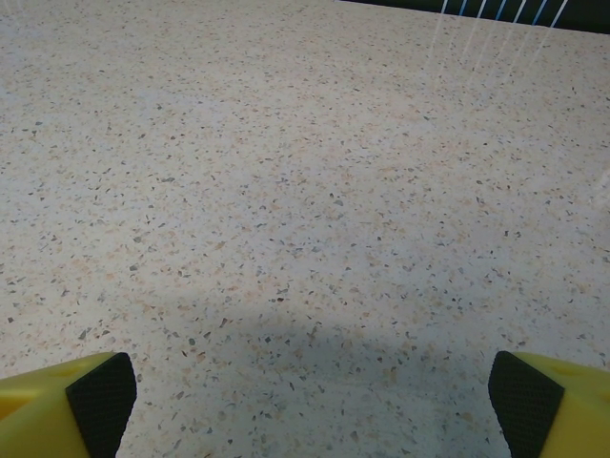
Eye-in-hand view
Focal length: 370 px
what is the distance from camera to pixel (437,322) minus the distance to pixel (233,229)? -1.1 inches
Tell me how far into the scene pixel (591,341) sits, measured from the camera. 6.8 inches
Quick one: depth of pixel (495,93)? 11.5 inches
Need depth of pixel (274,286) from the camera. 7.1 inches
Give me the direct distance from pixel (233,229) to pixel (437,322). 4.4 inches
